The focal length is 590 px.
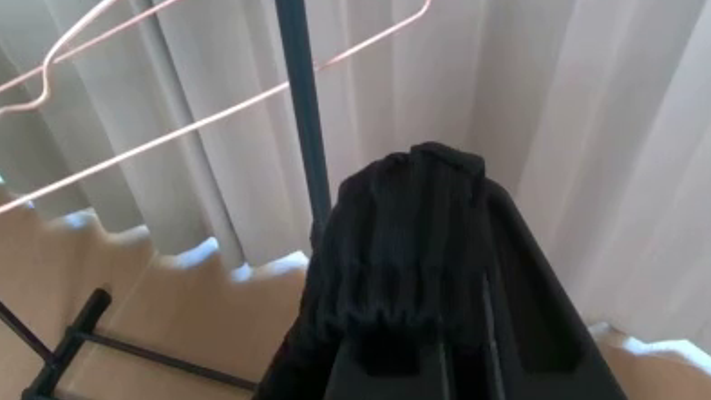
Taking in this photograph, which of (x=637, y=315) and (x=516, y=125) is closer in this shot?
(x=516, y=125)

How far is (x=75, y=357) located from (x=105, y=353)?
0.071m

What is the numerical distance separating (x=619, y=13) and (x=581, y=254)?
51.9 centimetres

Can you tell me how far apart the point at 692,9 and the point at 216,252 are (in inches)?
49.71

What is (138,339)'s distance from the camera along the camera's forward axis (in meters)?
1.463

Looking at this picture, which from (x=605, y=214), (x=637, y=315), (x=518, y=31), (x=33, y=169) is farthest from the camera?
(x=33, y=169)

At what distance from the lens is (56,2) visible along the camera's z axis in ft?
3.403

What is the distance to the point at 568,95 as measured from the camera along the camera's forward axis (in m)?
0.854

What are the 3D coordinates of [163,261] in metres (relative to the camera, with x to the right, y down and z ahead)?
(-0.504, 0.165, 1.606)

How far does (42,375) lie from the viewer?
1.382 metres

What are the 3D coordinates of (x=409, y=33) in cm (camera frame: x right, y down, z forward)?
(8.1, -23.8, 84.9)

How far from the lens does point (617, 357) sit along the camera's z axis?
1.345 meters

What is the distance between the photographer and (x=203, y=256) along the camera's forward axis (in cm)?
160.7

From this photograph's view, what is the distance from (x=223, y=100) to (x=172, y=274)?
657mm

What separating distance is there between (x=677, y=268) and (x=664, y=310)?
151 mm

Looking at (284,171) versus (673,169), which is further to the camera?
(284,171)

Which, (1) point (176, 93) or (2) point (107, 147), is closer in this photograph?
(1) point (176, 93)

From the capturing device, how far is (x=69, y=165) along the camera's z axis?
4.658 feet

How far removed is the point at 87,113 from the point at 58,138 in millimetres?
132

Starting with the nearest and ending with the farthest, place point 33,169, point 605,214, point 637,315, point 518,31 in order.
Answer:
point 518,31
point 605,214
point 637,315
point 33,169

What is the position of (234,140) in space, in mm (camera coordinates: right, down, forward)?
(-232, -115, 1178)

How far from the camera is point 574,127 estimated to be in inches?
35.38

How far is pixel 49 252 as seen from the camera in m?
1.641
